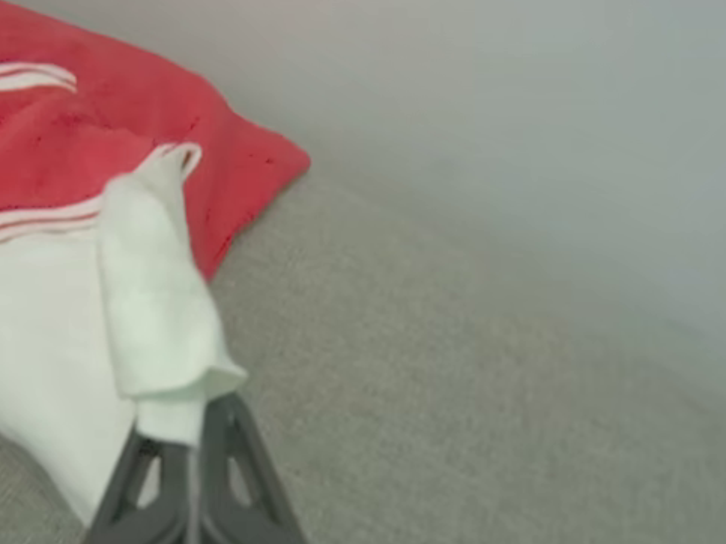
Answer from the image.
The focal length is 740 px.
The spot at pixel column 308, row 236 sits 0.283 metres from the camera.
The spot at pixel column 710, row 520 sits 0.272 metres from the camera.
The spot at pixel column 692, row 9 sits 0.396 metres from the camera.
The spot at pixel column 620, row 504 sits 0.258 metres from the camera.
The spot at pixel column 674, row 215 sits 0.467 metres from the camera.
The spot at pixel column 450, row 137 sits 0.471 metres from the camera.
